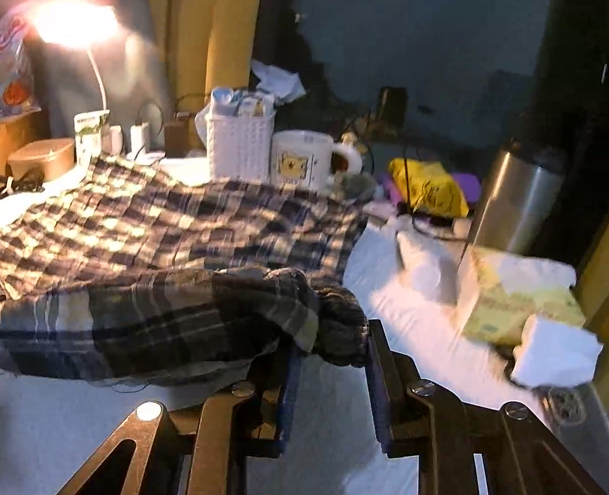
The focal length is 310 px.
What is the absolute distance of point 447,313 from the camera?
0.267 m

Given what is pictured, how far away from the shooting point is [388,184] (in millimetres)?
471

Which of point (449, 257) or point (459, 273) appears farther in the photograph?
point (449, 257)

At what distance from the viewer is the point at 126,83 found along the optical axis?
0.427m

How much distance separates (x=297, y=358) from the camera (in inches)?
3.89

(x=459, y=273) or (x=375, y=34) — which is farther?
(x=375, y=34)

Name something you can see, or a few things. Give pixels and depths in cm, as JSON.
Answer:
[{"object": "white tabletop", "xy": [394, 304], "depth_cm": 27.6}, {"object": "plaid pants", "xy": [145, 229], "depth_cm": 32.7}, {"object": "white basket", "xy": [238, 144], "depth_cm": 43.0}]

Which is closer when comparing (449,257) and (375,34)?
(449,257)

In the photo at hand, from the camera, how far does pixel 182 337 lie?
99 millimetres

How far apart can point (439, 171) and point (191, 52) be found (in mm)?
455

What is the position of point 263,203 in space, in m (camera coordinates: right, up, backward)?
(-0.050, 0.053, -0.371)

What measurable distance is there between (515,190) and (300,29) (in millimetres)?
445

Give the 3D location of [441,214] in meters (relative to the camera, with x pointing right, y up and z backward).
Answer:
(0.195, 0.048, -0.407)

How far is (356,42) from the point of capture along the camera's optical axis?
46.8cm

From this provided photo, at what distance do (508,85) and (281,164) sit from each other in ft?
1.828

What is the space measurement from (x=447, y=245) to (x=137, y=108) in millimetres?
573

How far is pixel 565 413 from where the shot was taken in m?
0.149

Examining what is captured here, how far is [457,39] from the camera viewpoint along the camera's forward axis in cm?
46.6
